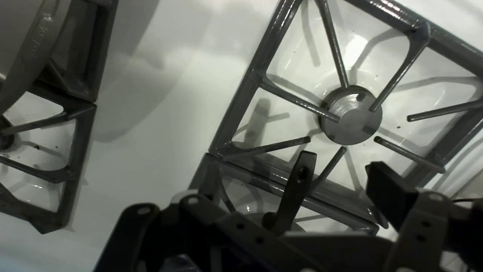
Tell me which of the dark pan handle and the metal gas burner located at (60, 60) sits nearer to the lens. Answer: the dark pan handle
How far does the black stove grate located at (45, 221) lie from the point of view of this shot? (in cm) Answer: approximately 40.6 centimeters
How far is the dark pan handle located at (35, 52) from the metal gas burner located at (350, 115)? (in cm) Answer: approximately 30.2 centimeters
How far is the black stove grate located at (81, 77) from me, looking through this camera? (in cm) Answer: approximately 30.7 centimeters
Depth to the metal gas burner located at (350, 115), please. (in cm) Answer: approximately 31.1 centimeters
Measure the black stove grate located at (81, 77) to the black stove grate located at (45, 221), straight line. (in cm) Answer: approximately 24.0 centimeters
